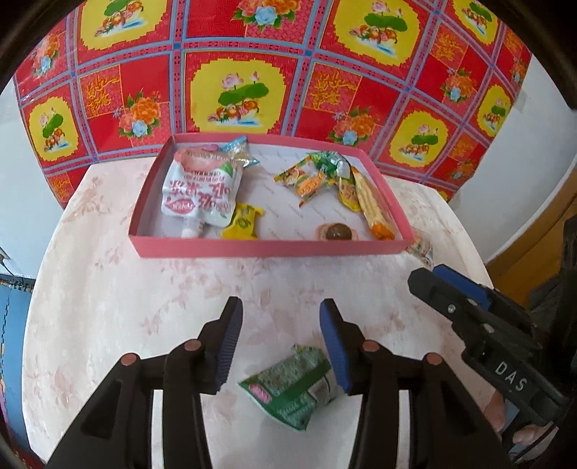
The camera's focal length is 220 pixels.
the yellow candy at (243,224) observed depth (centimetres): 19.1
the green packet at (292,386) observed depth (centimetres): 11.6
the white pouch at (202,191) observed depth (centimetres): 18.0
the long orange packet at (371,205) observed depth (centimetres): 22.5
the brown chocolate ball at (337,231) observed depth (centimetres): 21.5
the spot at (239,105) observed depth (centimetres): 22.9
